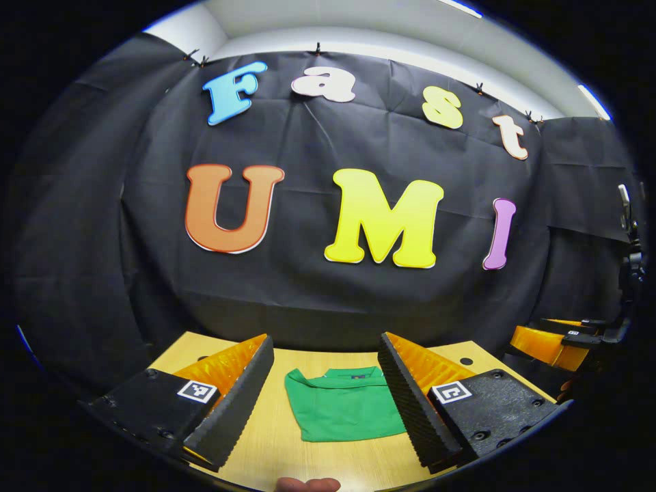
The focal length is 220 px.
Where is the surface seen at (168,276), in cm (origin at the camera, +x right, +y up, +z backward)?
(-49.1, -10.2, -53.6)

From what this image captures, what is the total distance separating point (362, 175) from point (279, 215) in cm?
25.9

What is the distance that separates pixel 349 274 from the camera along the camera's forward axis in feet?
1.920

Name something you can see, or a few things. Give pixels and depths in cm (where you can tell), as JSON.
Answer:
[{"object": "green cotton shirt", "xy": [342, 413], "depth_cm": 33.9}, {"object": "pale wooden worktop", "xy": [332, 461]}]

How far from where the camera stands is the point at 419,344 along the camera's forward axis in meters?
0.628

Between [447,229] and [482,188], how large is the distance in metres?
0.230

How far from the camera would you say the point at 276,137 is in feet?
1.821

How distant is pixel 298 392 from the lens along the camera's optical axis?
409 mm

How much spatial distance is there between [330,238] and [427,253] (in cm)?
29.3

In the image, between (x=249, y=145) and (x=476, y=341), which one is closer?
(x=249, y=145)

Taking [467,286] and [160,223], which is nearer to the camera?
[160,223]

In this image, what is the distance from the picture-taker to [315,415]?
331 mm

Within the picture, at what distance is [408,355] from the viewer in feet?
0.331

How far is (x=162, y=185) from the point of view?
0.503m

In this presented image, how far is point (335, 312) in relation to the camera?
0.589 metres

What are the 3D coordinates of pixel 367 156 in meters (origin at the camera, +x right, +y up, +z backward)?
(0.112, 0.294, -0.574)

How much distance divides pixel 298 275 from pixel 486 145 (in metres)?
0.861
